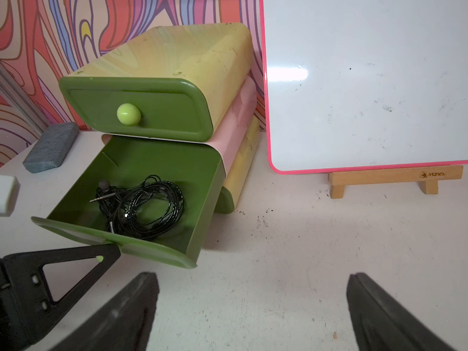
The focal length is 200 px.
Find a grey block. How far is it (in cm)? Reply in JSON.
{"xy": [46, 155], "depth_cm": 49.5}
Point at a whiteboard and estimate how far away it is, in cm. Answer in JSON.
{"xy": [385, 64], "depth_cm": 29.8}
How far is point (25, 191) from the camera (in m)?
0.454
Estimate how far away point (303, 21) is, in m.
0.289
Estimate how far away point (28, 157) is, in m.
0.486
